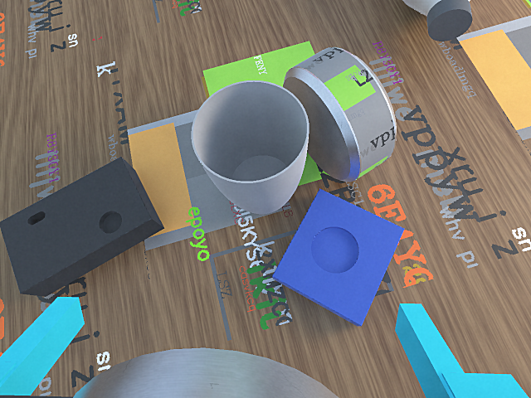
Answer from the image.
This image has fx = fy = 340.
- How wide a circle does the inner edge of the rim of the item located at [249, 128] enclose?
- 63 millimetres.
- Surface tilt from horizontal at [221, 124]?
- 87 deg.
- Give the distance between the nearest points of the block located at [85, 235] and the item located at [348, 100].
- 123 millimetres.
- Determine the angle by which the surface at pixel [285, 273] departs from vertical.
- 90 deg.
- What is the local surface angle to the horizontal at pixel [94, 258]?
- 90 deg.
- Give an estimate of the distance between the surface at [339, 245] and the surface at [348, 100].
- 97 millimetres.
